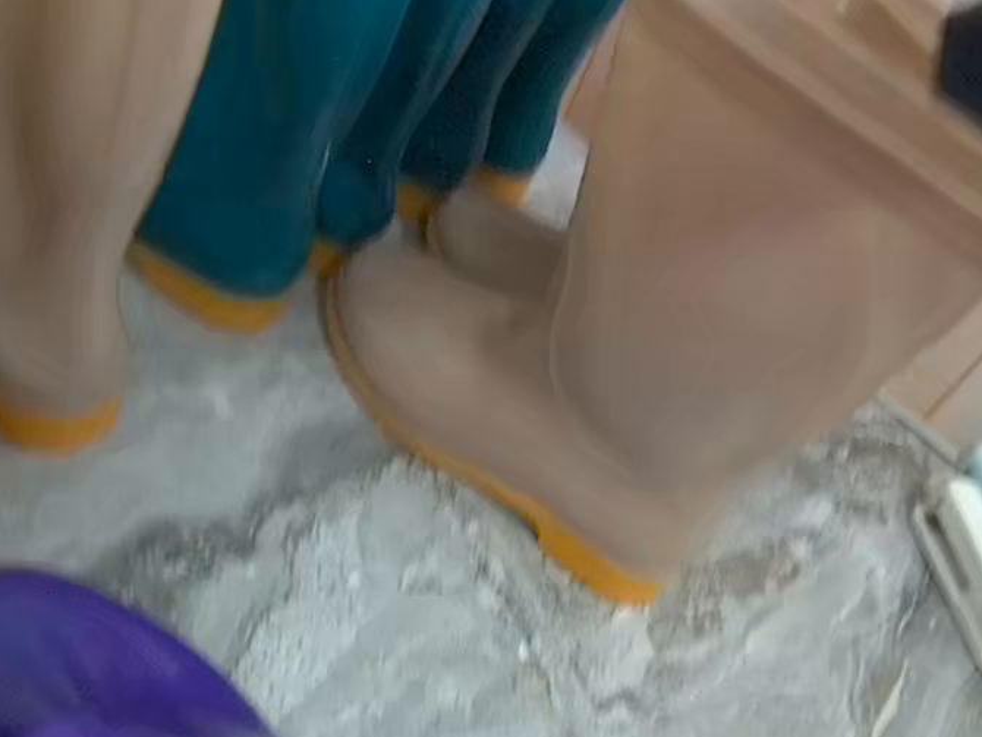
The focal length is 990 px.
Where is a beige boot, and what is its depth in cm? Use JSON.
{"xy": [795, 211], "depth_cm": 34.2}
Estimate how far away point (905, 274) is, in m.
0.336
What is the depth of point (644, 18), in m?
0.345
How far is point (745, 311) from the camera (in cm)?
37.4
